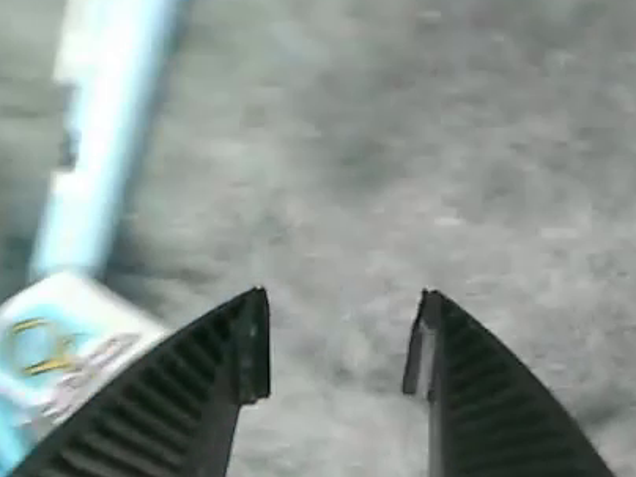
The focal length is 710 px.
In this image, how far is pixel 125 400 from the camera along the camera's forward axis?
0.329 ft

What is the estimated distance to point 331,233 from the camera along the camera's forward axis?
0.141 meters

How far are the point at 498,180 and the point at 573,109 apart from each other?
18 millimetres

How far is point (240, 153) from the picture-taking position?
0.132 m

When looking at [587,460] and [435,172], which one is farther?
[435,172]

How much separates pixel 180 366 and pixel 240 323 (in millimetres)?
14

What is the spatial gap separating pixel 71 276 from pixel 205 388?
0.179 feet

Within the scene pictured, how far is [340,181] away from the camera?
0.440ft

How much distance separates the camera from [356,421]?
0.168m

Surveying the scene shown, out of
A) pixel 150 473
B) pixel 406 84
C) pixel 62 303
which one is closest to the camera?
pixel 150 473

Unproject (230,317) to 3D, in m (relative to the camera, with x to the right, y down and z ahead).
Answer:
(-0.015, 0.013, 0.119)

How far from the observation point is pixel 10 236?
0.146 meters

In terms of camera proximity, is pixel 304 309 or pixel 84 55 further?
pixel 304 309

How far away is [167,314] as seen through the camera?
0.508 feet

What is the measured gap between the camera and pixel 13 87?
12.8cm

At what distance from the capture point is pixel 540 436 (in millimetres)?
95

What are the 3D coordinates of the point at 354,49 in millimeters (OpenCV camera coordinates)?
(6, -32, 120)

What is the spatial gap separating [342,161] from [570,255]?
49 mm

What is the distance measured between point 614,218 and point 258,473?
0.346ft

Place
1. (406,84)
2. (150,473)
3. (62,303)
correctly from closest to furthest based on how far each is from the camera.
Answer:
1. (150,473)
2. (406,84)
3. (62,303)

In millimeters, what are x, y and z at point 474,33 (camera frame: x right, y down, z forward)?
(26, -34, 117)

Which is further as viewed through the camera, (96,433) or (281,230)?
(281,230)

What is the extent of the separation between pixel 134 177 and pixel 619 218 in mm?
93
